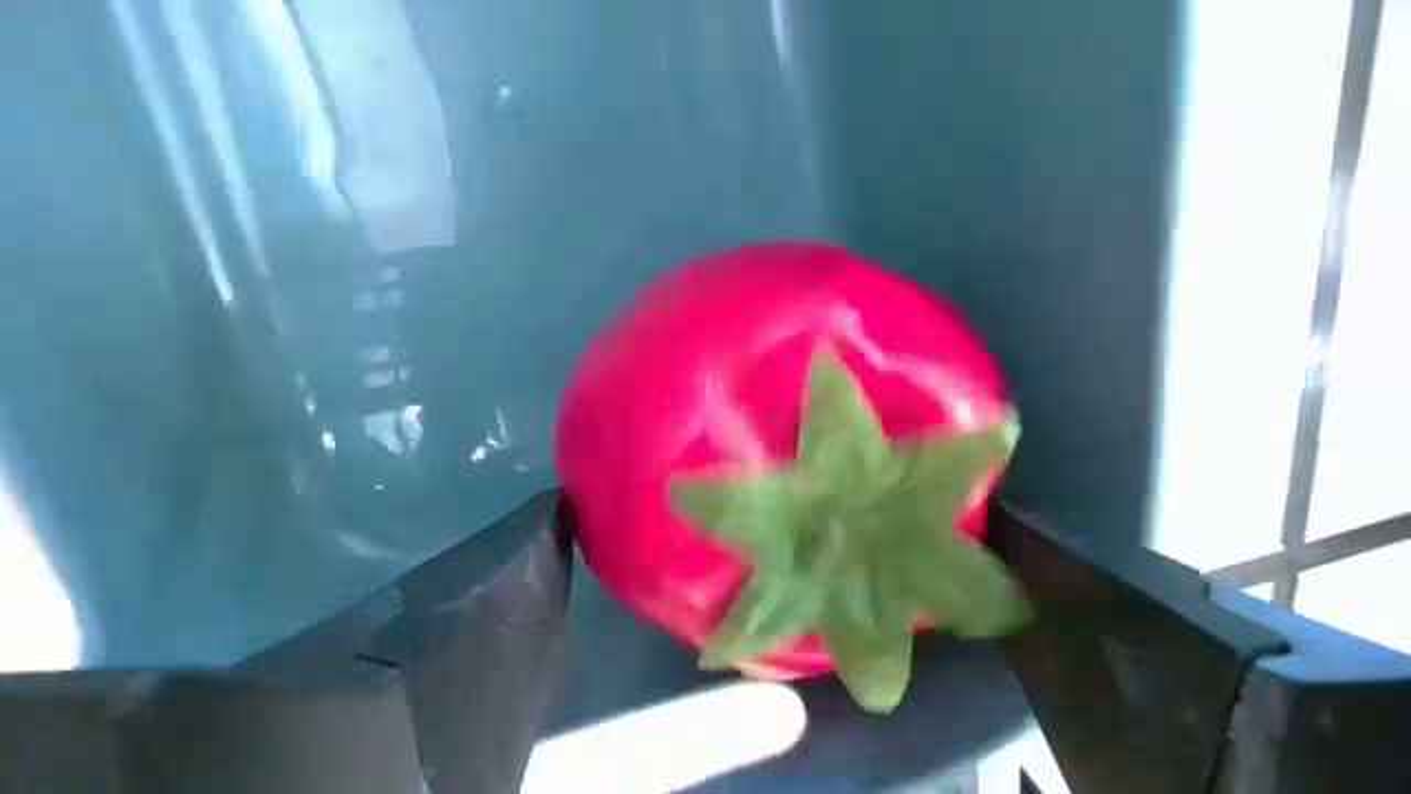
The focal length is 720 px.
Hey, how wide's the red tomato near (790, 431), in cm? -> 5.8 cm
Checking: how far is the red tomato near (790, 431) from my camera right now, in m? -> 0.091 m
